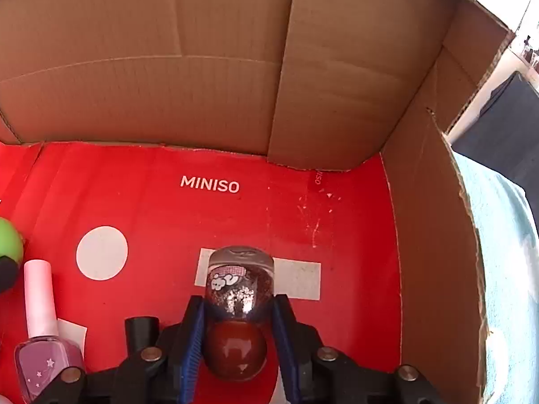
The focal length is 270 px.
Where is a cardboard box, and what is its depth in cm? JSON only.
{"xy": [319, 48], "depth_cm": 9.2}
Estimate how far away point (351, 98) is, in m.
0.112
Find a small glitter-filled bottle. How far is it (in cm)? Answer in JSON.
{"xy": [240, 273], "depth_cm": 10.6}
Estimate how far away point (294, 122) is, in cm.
13.4
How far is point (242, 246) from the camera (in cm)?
11.6
